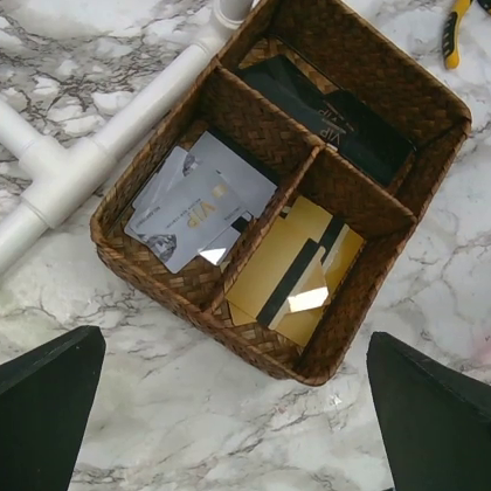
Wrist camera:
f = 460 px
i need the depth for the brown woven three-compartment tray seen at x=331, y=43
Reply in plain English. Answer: The brown woven three-compartment tray sits about 15.2 inches away.
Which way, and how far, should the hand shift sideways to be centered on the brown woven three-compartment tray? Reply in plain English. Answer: Roughly 3.0 inches to the right.
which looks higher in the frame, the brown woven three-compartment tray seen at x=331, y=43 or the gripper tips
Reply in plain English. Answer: The brown woven three-compartment tray seen at x=331, y=43 is higher in the frame.
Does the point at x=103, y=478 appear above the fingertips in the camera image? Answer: No.
